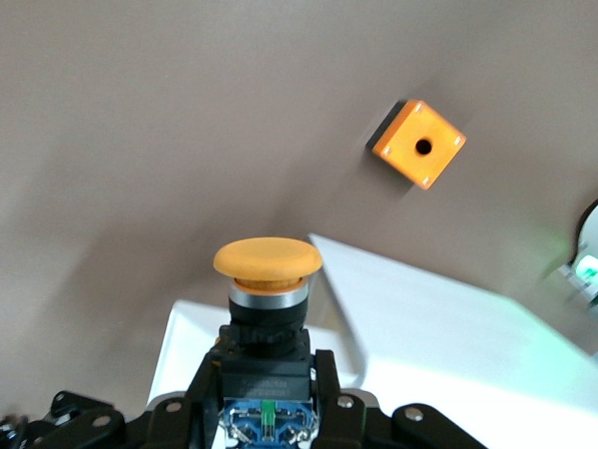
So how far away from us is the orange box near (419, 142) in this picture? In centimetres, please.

46.2

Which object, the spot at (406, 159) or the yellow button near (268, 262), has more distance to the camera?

spot at (406, 159)

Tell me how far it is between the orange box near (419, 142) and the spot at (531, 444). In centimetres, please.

31.8

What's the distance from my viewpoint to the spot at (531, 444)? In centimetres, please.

32.0

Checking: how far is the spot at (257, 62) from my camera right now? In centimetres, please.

45.9

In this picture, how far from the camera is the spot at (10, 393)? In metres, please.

0.566

